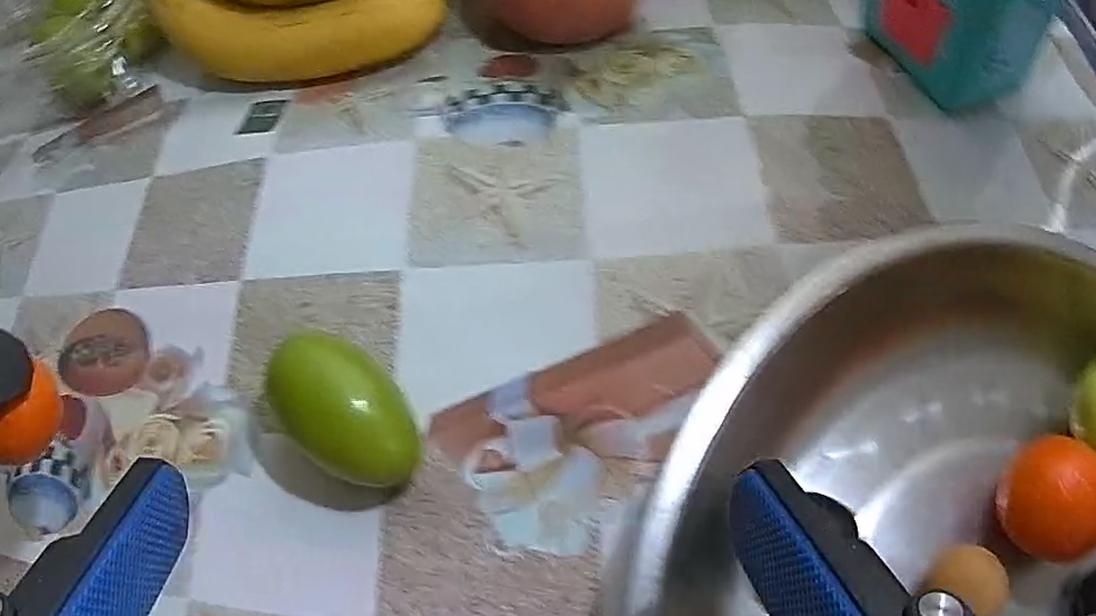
> Pick right or left: where is the wide shiny steel basin located at (692, 434) relative to the oval green fruit located at (343, 426) in the photo?
A) right
B) left
A)
> Considering the gripper fingers open to 0.6 in, is the oval green fruit located at (343, 426) too wide to fit between them?
A) Yes
B) No
A)
